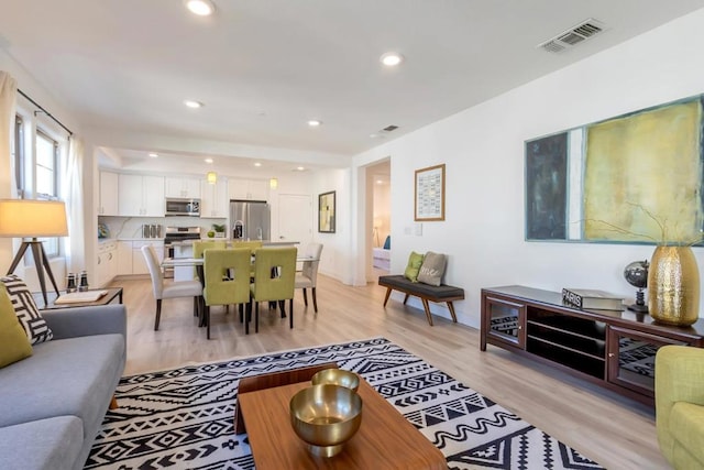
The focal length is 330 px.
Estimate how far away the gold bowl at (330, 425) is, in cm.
128.3
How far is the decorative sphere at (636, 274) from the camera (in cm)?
223.2
